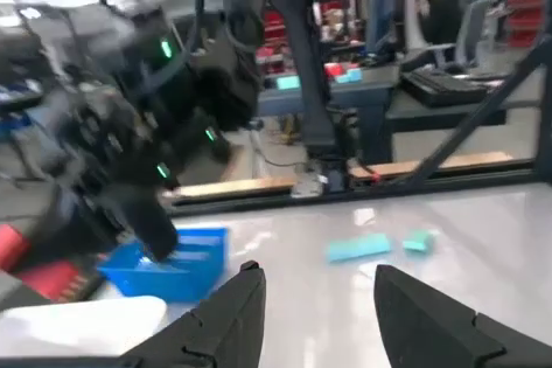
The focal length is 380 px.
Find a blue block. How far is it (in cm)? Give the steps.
Pixel: (372, 244)
Opposite edges: (327, 253), (389, 241)
Size in the image = sqrt((389 - 327)^2 + (253 - 241)^2) = 63 px
Actual size: about 9.2 cm
Depth = focal length * actual size / size in the image = 380 * 9.2 / 63 = 55.5 cm
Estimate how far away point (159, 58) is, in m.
0.315
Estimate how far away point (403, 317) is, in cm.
8.4
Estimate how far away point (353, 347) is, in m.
0.394
